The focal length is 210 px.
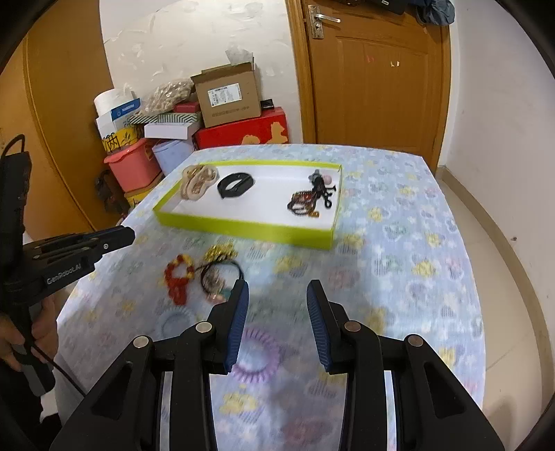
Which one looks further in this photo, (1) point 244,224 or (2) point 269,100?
(2) point 269,100

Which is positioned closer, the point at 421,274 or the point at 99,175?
the point at 421,274

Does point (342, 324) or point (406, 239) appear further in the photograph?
point (406, 239)

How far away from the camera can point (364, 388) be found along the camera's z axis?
0.151 feet

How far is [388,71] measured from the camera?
0.713 m

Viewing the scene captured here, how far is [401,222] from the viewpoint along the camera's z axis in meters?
0.257

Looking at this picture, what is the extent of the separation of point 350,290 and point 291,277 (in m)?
0.064

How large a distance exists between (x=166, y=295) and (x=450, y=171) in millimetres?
1598

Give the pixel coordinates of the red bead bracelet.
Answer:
[179, 278]

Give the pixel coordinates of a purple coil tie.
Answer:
[255,350]

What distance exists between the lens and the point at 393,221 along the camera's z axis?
0.262 metres

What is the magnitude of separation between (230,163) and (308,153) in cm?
16.5

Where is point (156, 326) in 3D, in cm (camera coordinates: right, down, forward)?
(-13.4, 10.6, 19.5)

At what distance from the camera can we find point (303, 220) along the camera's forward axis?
0.923 feet

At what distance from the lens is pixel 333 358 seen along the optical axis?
6.4 centimetres

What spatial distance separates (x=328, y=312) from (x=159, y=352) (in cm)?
7.3

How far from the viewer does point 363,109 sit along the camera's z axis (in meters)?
0.873

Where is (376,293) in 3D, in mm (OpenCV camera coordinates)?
(102, 62, 195)

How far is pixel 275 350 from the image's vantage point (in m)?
0.171
